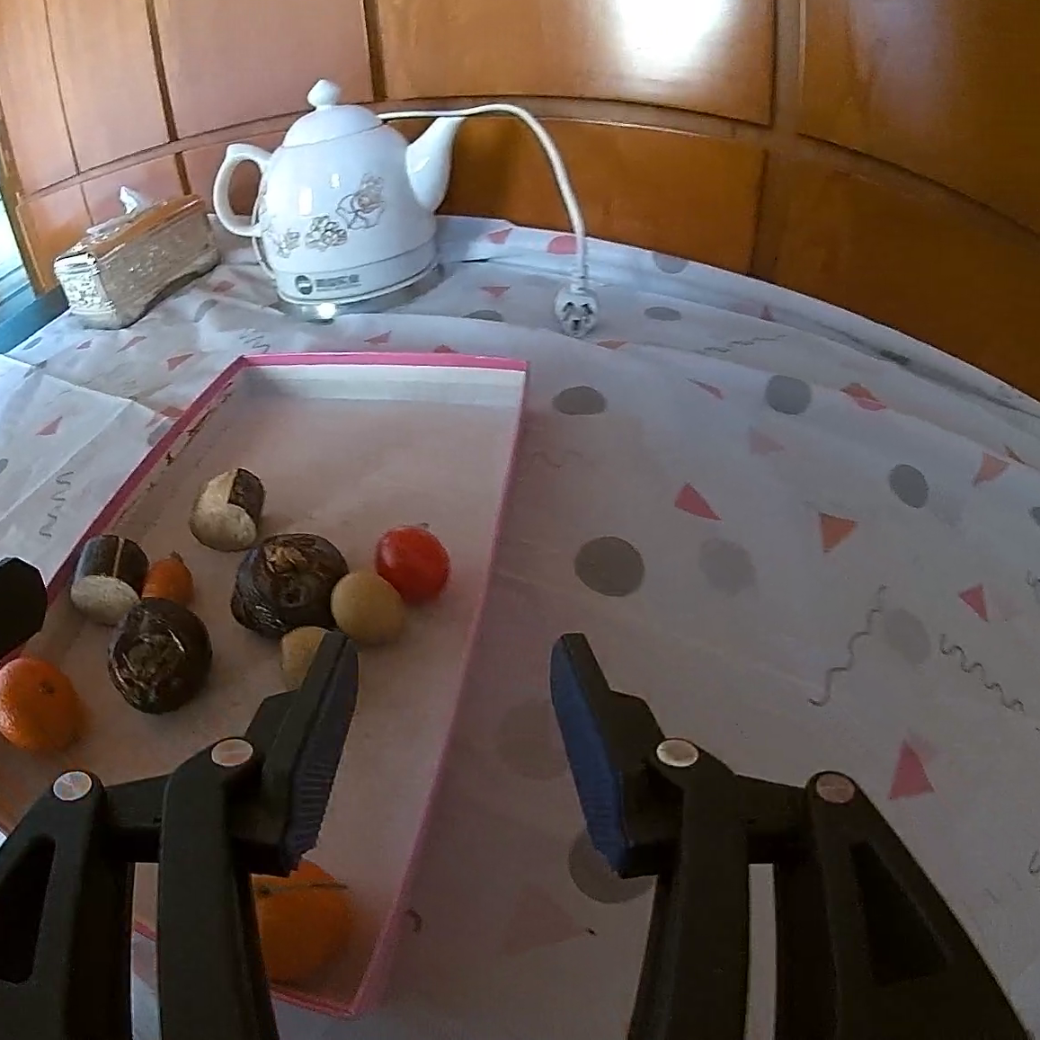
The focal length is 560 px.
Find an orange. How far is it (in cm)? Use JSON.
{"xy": [32, 697], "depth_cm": 15.4}
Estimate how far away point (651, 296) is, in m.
0.42
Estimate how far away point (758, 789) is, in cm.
6.8
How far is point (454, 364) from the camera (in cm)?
30.4
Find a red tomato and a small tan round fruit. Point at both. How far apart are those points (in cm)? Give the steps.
Red tomato: at (412, 559), depth ≈ 20.6 cm
Small tan round fruit: at (367, 608), depth ≈ 19.2 cm
Offset across the image ≈ 2.2 cm
Depth offset = 20.6 - 19.2 = 1.4 cm
Distance = sqrt(offset across the image^2 + depth offset^2) = sqrt(2.2^2 + 1.4^2) = 2.6 cm
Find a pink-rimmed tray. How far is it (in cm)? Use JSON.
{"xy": [357, 445], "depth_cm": 29.4}
